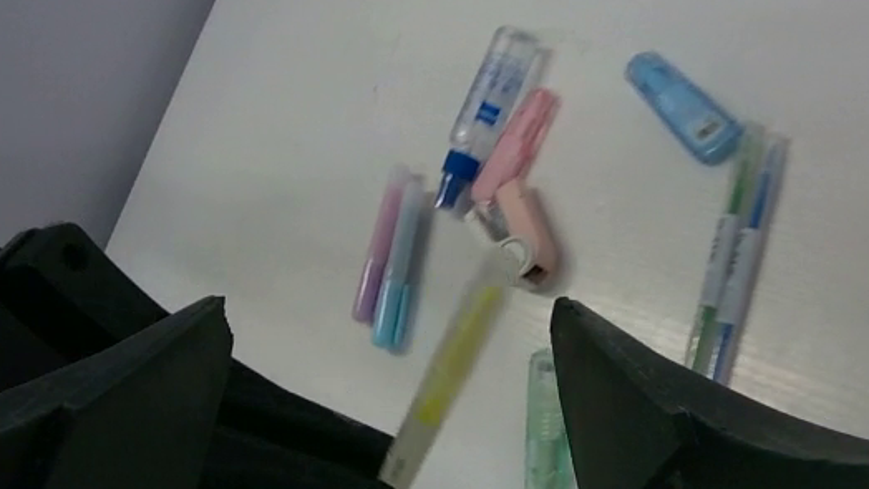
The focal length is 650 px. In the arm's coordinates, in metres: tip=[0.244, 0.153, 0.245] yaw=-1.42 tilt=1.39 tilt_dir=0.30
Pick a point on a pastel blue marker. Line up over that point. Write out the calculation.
Pastel blue marker: pixel (692, 116)
Where the gripper would land: (705, 436)
Gap right in the image ≈ 0.028 m
Gap up in the image ≈ 0.161 m
Image right, in the arm's axes = (cos(yaw), sin(yaw)) = (cos(-1.42), sin(-1.42)) = (0.150, -0.989)
Image up, in the arm's axes = (-sin(yaw), cos(yaw)) = (0.989, 0.150)
Move = gap right * image right + gap up * image up = 0.028 * (0.150, -0.989) + 0.161 * (0.989, 0.150) = (0.163, -0.004) m
Target = tip + move = (0.244, 0.153) + (0.163, -0.004) = (0.407, 0.149) m
Length of the move = sqrt(0.163^2 + (-0.004)^2) = 0.163 m
Lined up already (within 0.02 m)? 0.163 >= 0.02, so no
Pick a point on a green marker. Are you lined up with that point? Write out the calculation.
Green marker: pixel (743, 168)
Where the gripper would land: (705, 436)
Gap right in the image ≈ 0.044 m
Gap up in the image ≈ 0.129 m
Image right, in the arm's axes = (cos(yaw), sin(yaw)) = (cos(-1.42), sin(-1.42)) = (0.150, -0.989)
Image up, in the arm's axes = (-sin(yaw), cos(yaw)) = (0.989, 0.150)
Move = gap right * image right + gap up * image up = 0.044 * (0.150, -0.989) + 0.129 * (0.989, 0.150) = (0.134, -0.024) m
Target = tip + move = (0.244, 0.153) + (0.134, -0.024) = (0.378, 0.129) m
Length of the move = sqrt(0.134^2 + (-0.024)^2) = 0.136 m
Lined up (within 0.02 m)? 0.136 >= 0.02, so no
